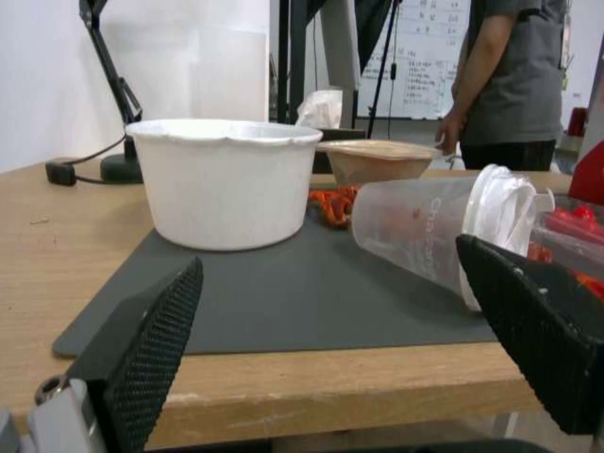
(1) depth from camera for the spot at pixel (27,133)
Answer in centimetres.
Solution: 71cm
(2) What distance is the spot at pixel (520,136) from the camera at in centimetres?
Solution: 101cm
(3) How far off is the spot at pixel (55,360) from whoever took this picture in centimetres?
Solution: 18cm
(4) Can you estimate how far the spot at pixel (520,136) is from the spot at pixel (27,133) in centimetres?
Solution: 141cm
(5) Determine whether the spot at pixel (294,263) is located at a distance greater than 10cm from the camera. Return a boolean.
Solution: true
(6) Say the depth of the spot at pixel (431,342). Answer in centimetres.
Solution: 22cm
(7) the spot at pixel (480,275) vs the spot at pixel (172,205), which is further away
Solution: the spot at pixel (172,205)
